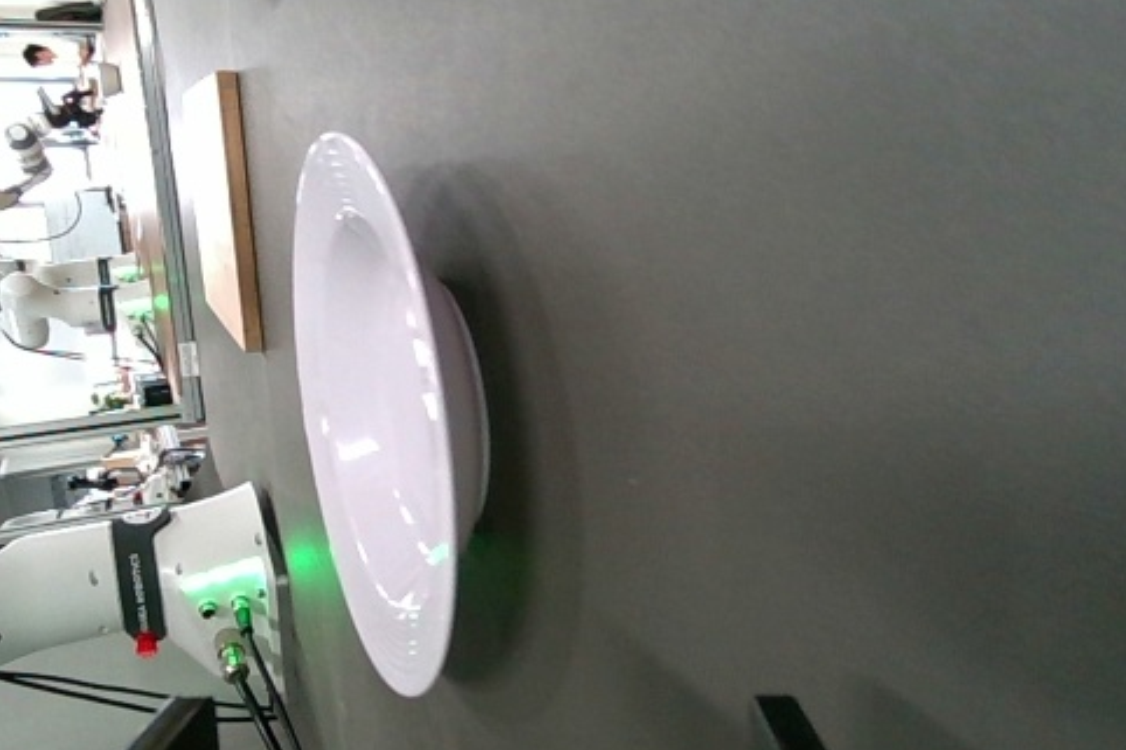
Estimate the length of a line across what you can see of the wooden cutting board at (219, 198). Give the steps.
Physical size ~ 23.3 cm
Edge pixels: (207, 77), (233, 339)
Apparent size = sqrt((233 - 207)**2 + (339 - 77)**2) = 263 px
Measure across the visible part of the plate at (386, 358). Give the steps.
Physical size ~ 18.6 cm
Edge pixels: (347, 135), (438, 677)
Apparent size = sqrt((438 - 347)**2 + (677 - 135)**2) = 550 px
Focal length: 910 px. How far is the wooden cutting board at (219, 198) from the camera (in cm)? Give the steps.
Depth = focal length * physical size / apparent size = 910 * 23.3 / 263 = 80.6 cm
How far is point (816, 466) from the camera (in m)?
0.17
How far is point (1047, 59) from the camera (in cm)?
11.9
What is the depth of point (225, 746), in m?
0.92
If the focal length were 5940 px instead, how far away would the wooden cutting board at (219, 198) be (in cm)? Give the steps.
Depth = focal length * physical size / apparent size = 5940 * 23.3 / 263 = 526.2 cm
